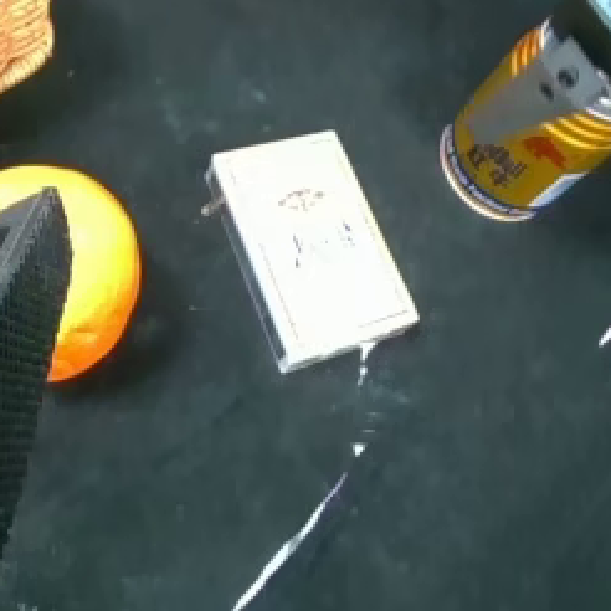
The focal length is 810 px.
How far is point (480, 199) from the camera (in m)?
0.40
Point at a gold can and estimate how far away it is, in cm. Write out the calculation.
Pixel: (550, 120)
Edge pixels: (483, 87), (586, 173)
Size in pixels = √((586 − 483)² + (173 − 87)²) = 134 px
True size ≈ 6.0 cm
Distance from the camera = focal length × true size / size in pixels = 810 × 6.0 / 134 = 36.3 cm
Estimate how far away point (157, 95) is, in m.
0.37
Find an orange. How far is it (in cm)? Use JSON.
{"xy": [103, 286], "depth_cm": 26.4}
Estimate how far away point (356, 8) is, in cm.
43.3
